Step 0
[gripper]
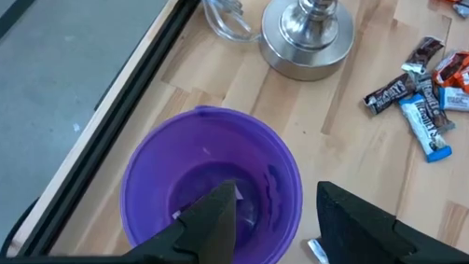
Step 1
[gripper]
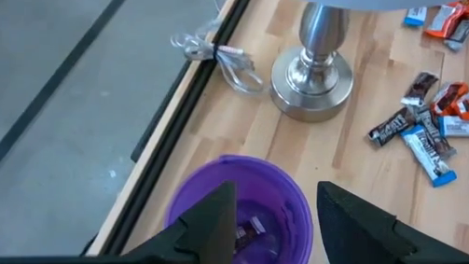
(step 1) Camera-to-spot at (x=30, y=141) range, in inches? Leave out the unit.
57.7
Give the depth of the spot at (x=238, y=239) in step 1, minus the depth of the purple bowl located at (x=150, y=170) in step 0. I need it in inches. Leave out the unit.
3.8
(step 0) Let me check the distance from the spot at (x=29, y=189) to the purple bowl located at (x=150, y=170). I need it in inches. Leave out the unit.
45.0
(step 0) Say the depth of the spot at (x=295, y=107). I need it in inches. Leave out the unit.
15.7
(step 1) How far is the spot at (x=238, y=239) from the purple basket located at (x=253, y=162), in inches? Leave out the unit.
4.6
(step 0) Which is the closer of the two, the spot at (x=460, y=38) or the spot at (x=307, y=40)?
spot at (x=307, y=40)
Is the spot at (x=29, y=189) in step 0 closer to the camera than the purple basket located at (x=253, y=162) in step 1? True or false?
false
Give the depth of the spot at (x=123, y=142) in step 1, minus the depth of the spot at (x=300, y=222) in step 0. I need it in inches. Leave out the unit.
41.6
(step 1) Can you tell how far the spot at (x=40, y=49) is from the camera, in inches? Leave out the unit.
67.6
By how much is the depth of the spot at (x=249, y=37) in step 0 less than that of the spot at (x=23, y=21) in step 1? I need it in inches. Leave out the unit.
54.9
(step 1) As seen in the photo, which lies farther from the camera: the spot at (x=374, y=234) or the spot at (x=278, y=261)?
spot at (x=278, y=261)
